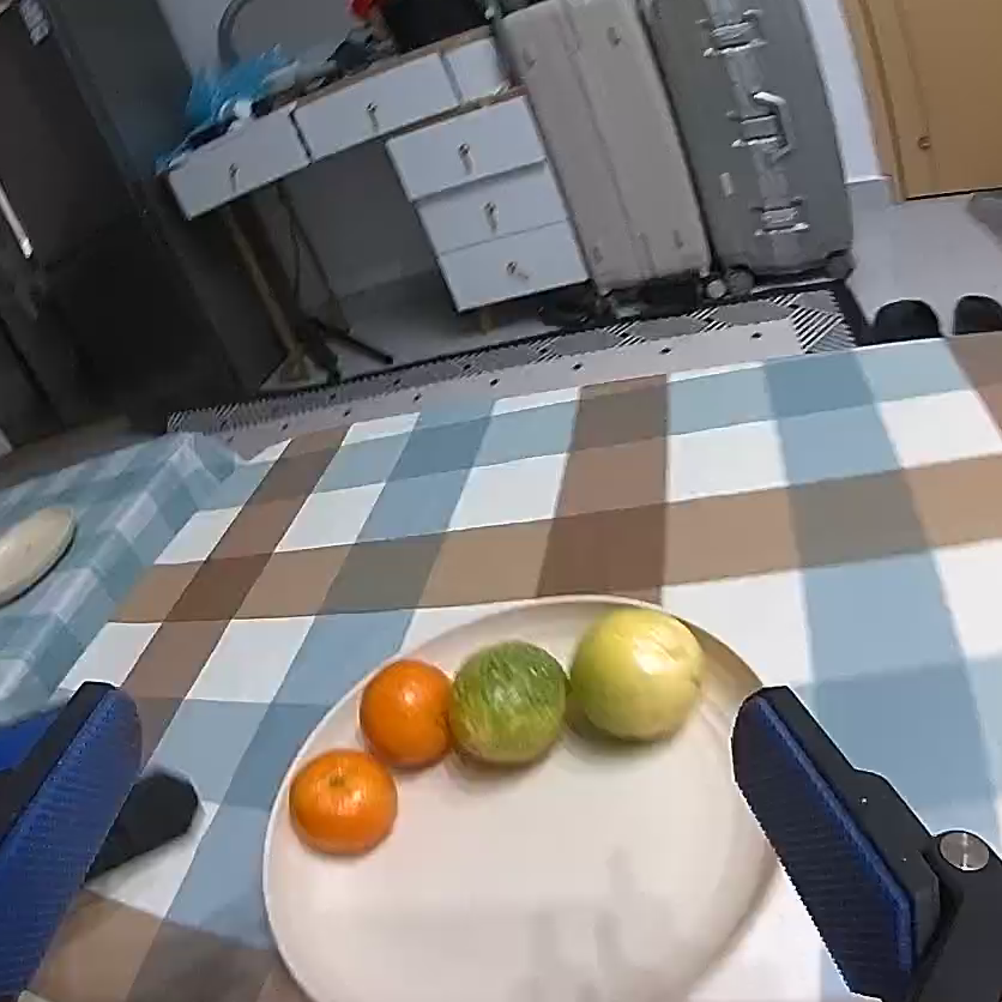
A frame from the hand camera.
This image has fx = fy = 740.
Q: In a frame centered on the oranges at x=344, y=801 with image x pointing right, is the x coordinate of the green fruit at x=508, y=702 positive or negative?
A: Positive.
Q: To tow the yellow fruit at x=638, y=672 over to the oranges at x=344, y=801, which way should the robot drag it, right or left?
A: Left.
